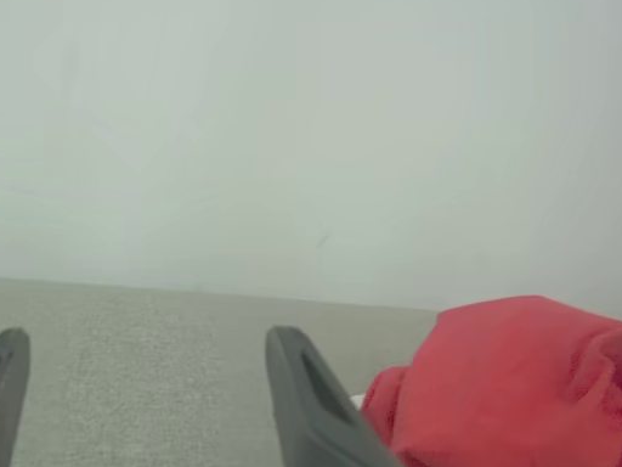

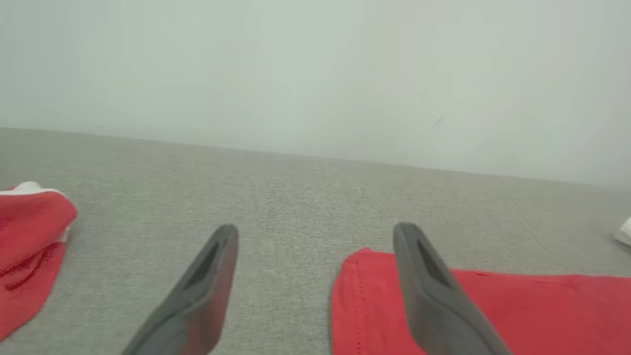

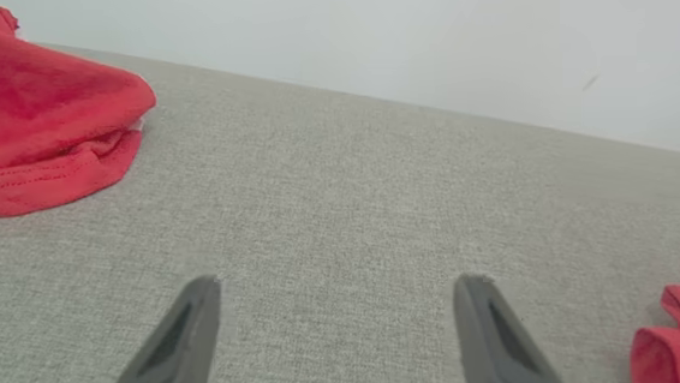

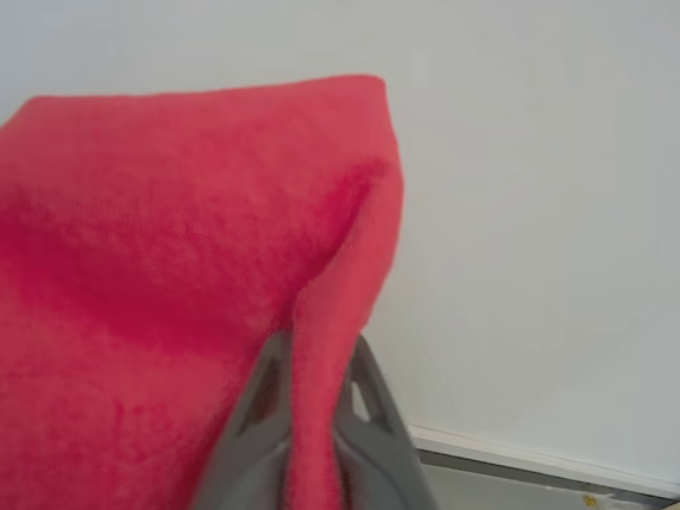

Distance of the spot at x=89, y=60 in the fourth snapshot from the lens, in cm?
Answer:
30.3
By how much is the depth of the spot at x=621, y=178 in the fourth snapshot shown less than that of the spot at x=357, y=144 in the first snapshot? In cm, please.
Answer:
22.9
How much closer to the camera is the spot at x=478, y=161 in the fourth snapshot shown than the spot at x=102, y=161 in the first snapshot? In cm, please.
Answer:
16.7
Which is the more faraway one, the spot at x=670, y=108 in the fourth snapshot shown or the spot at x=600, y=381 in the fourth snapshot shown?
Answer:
spot at x=600, y=381 in the fourth snapshot shown
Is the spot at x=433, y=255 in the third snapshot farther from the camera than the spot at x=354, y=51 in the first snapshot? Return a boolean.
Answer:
false
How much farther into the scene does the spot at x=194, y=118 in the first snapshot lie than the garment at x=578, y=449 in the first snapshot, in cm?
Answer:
34.0
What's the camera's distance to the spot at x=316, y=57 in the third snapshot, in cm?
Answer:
60.4
